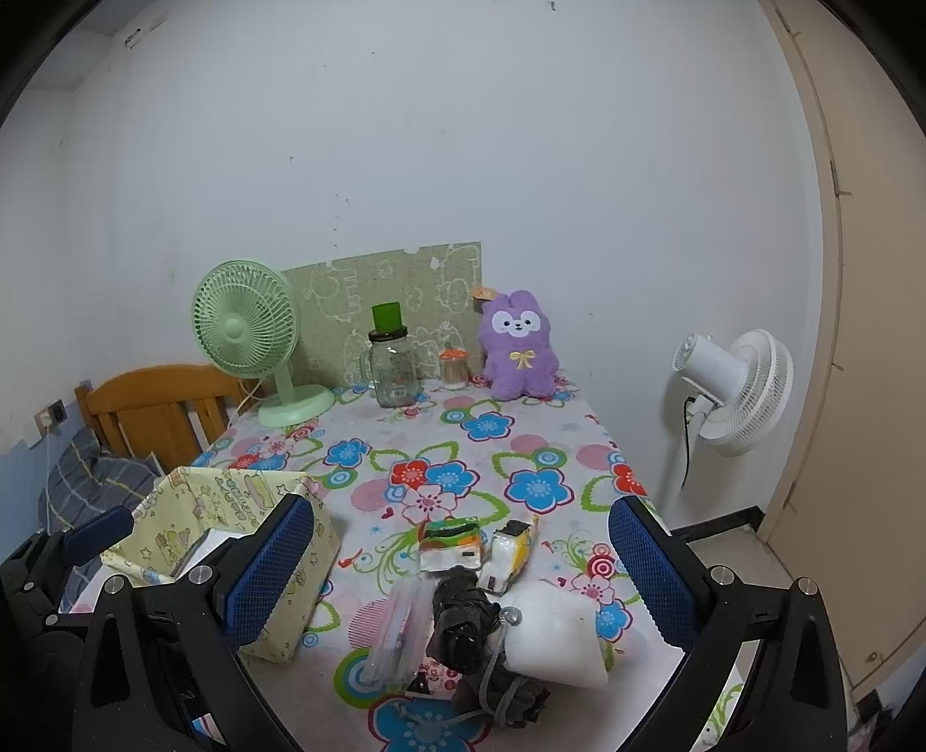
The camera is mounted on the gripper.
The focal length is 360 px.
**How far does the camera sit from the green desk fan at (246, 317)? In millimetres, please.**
496 mm

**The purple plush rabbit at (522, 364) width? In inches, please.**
5 in

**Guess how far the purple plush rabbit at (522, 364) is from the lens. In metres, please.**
0.62 m

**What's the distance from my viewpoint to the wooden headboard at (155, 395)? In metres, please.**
0.76 m

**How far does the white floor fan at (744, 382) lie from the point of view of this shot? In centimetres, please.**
55 cm

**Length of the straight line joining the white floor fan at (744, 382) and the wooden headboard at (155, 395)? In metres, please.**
1.48 m

